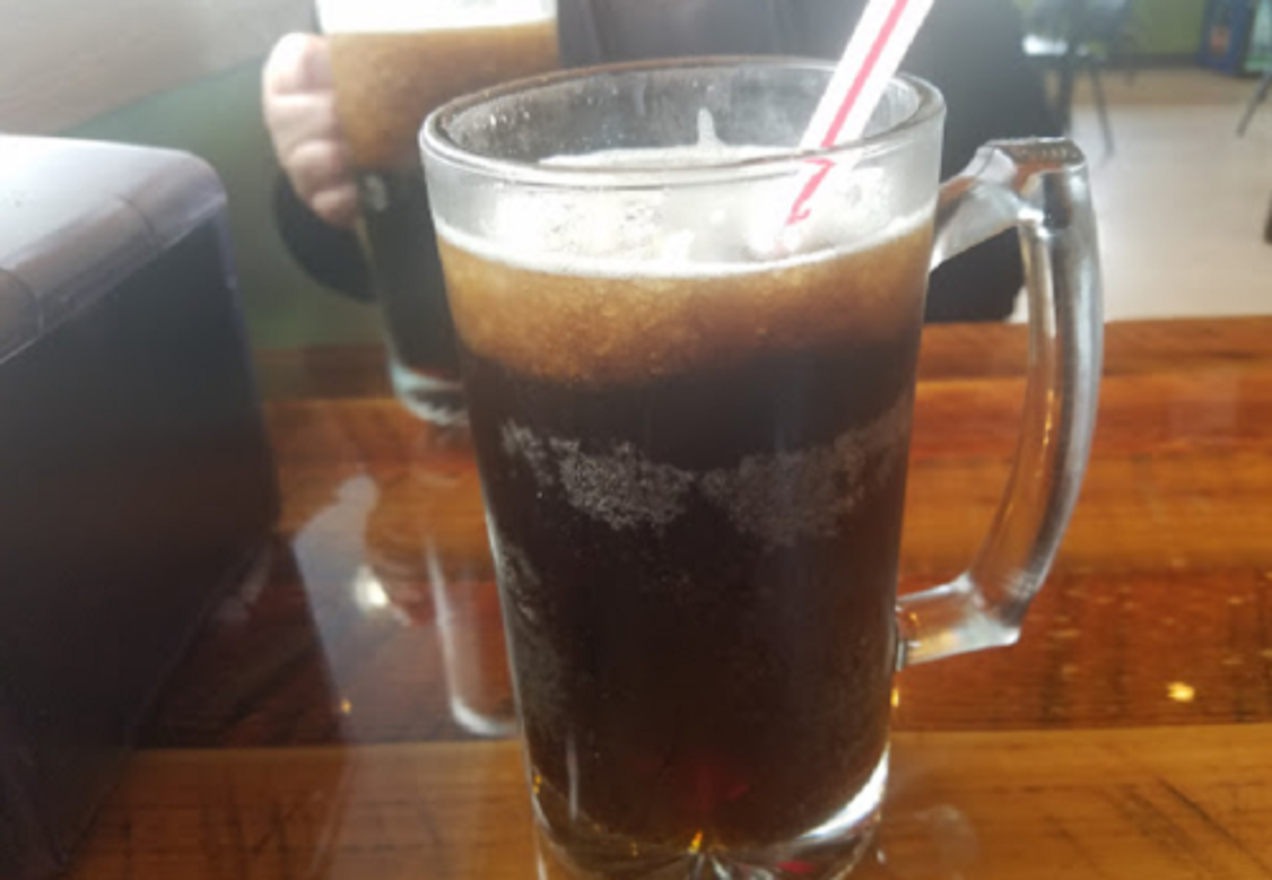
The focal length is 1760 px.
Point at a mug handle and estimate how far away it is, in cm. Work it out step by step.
Location: (1051, 385)
Opposite edges: (995, 644), (1051, 141)
Size in the image = sqrt((1051 - 995)^2 + (644 - 141)^2) = 506 px
Real size ≈ 10.1 cm
Distance from the camera = focal length * real size / size in the image = 1760 * 10.1 / 506 = 35.1 cm
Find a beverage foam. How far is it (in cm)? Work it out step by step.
Location: (683, 270)
Opposite edges: (449, 286), (927, 250)
Size in the image = sqrt((927 - 449)^2 + (286 - 250)^2) = 479 px
Real size ≈ 8.2 cm
Distance from the camera = focal length * real size / size in the image = 1760 * 8.2 / 479 = 30.1 cm
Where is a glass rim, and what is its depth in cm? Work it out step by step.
Location: (665, 179)
Opposite edges: (421, 143), (940, 118)
Size in the image = sqrt((940 - 421)^2 + (143 - 118)^2) = 520 px
Real size ≈ 9.1 cm
Distance from the camera = focal length * real size / size in the image = 1760 * 9.1 / 520 = 30.8 cm
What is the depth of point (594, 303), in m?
0.30
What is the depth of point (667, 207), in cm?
29.1
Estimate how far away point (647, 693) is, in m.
0.33
